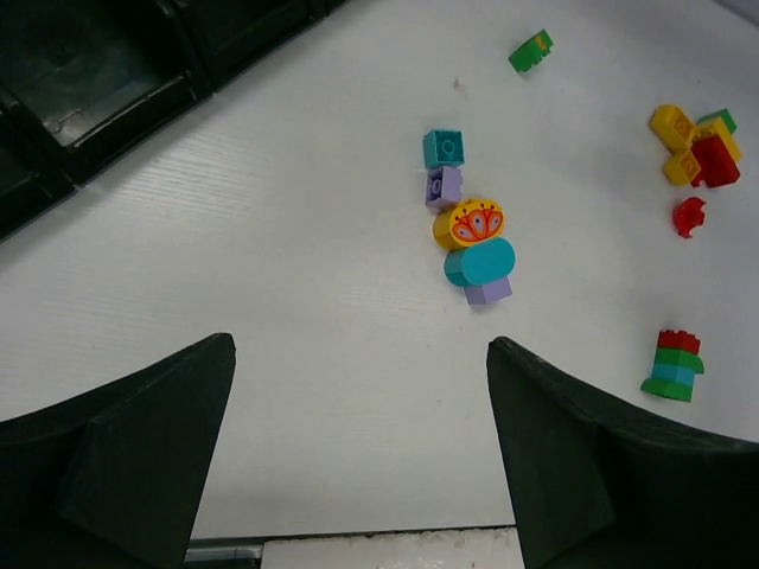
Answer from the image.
(1) Scanning the image from left to right, would you reach the teal brick at (444, 147) before or after the gripper?
[1] after [2] before
Solution: [1]
(2) In pixel coordinates with the origin at the top-left and y increasing downward, which has the larger y value: the teal brick at (444, 147) or the lone green brick at (530, 50)?
[1] the teal brick [2] the lone green brick
Solution: [1]
